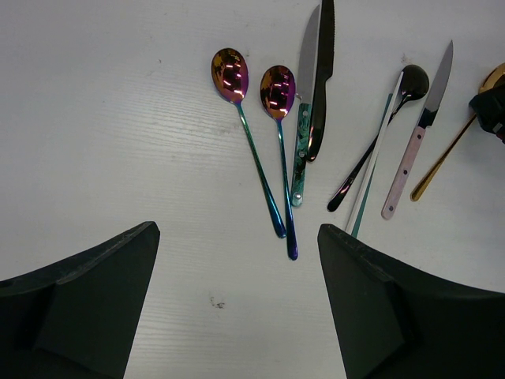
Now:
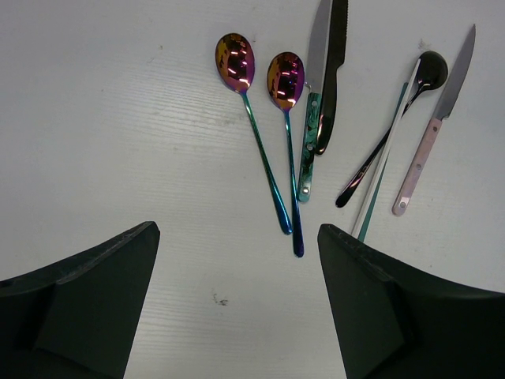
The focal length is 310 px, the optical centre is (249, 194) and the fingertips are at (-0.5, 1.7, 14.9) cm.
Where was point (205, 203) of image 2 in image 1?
[202, 208]
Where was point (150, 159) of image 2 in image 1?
[149, 166]
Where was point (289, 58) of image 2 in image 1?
[280, 71]
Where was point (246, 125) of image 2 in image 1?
[241, 134]
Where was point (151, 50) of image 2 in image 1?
[151, 63]
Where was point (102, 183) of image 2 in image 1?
[102, 190]
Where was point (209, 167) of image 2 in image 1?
[206, 174]
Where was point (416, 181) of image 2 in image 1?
[403, 185]
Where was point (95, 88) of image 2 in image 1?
[95, 99]
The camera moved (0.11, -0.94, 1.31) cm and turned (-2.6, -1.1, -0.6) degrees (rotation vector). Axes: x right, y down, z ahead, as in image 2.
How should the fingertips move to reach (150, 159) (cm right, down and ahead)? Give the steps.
Match in image 1: (149, 166)
Lens distortion: small
Without the rotation = (149, 166) rotated by (2.6, 1.1, 0.6) degrees = (155, 151)
Shift in y = 151 - 159 = -8 px, too small to triangulate
Depth ≈ 30.8 cm
Right of the camera = (x - centre x) × depth / focal length = (150 - 249) × 30.8 / 310 = -9.8 cm
Down from the camera = (y - centre y) × depth / focal length = (159 - 194) × 30.8 / 310 = -3.5 cm
Offset = (right, down, depth) - fingertips = (-9.8, -3.5, 30.8) - (-0.5, 1.7, 14.9) = (-9.3, -5.2, 15.9) cm
Between the fingers? no
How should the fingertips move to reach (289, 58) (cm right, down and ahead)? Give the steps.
Match in image 1: (280, 71)
Lens distortion: small
Without the rotation = (280, 71) rotated by (2.6, 1.1, 0.6) degrees = (288, 54)
Shift in y = 54 - 58 = -4 px, too small to triangulate
Depth ≈ 29.4 cm
Right of the camera = (x - centre x) × depth / focal length = (289 - 249) × 29.4 / 310 = 3.8 cm
Down from the camera = (y - centre y) × depth / focal length = (58 - 194) × 29.4 / 310 = -12.9 cm
Offset = (right, down, depth) - fingertips = (3.8, -12.9, 29.4) - (-0.5, 1.7, 14.9) = (4.3, -14.6, 14.5) cm
Between the fingers? no
